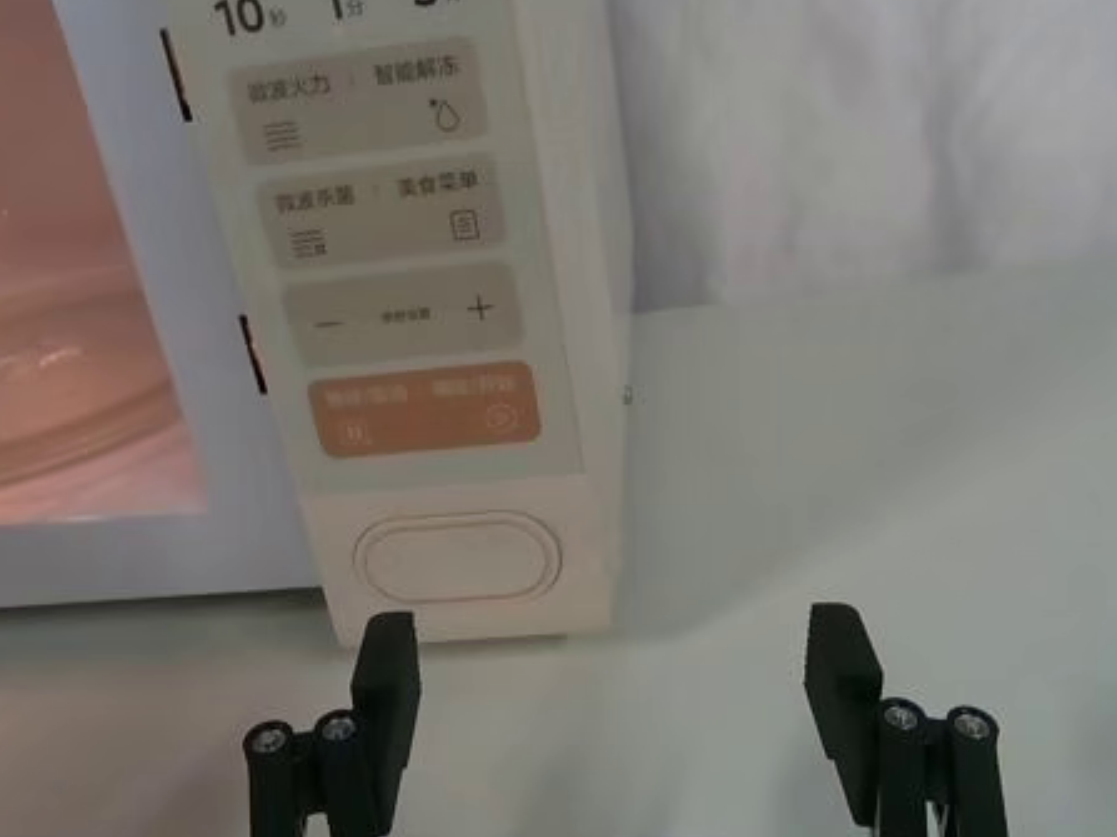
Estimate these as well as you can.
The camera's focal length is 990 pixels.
Input: What is the maximum extent of the button, in m?
Output: About 0.057 m, I think.
Input: What's the distance to the button from the camera position, in m?
Output: Roughly 0.267 m from the viewpoint.
